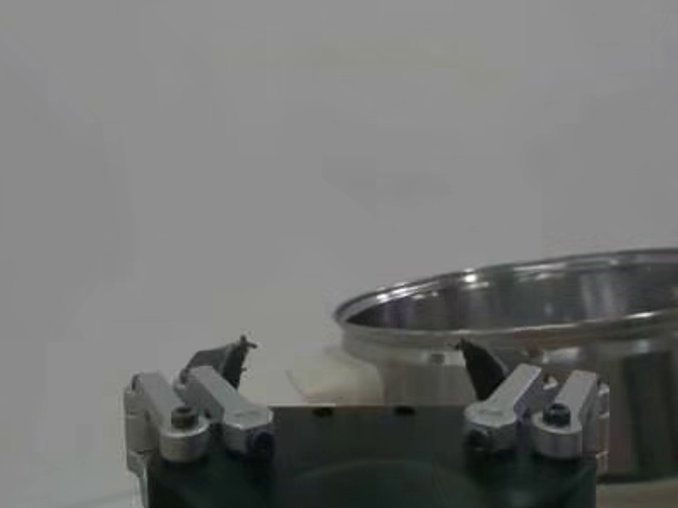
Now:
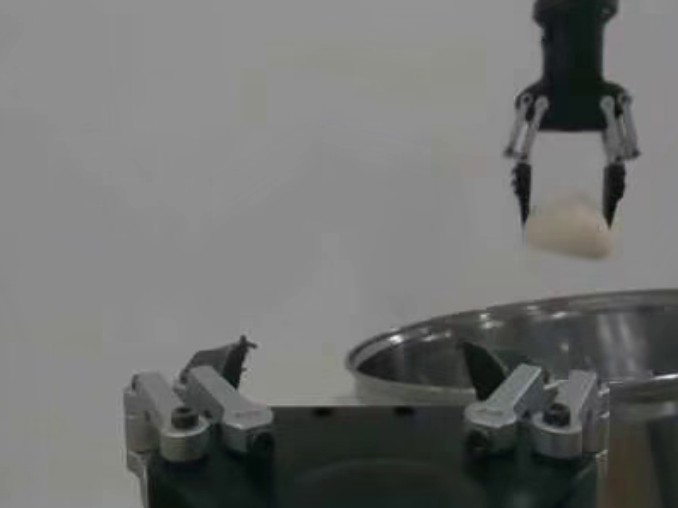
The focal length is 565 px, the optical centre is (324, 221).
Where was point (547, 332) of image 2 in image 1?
[532, 290]
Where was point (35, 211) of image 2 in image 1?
[23, 174]
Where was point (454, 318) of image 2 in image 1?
[441, 279]
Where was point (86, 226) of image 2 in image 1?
[75, 190]
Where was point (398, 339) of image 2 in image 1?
[385, 298]
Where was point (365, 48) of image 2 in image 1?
[355, 14]
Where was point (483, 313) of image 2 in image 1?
[470, 275]
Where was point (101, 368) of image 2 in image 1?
[92, 331]
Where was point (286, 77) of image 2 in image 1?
[276, 42]
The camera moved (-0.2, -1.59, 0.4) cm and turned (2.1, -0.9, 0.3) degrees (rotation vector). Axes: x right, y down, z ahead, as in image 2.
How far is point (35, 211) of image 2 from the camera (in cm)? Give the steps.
Match in image 1: (23, 174)
Lens distortion: small
With the camera's turn undone = (23, 174) rotated by (-2.1, 0.9, -0.3) degrees = (35, 197)
Disparity in y = 197 - 211 = -14 px
Pixels from centre = 197 - 221 = -24 px
Depth = (focal length · move down - pixels from centre · move ahead) / disparity = (565 · (-1.59) - (-24) · 0.4) / (-14) = (-898.35 - (-9.6)) / (-14) = -888.75 / (-14) = 63.5 cm
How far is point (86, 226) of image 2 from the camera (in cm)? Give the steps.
Match in image 1: (75, 190)
Lens distortion: small
With the camera's turn undone = (75, 190) rotated by (-2.1, 0.9, -0.3) degrees = (86, 212)
Disparity in y = 212 - 226 = -14 px
Pixels from centre = 212 - 221 = -9 px
Depth = (focal length · move down - pixels from centre · move ahead) / disparity = (565 · (-1.59) - (-9) · 0.4) / (-14) = (-898.35 - (-3.6)) / (-14) = -894.75 / (-14) = 63.9 cm
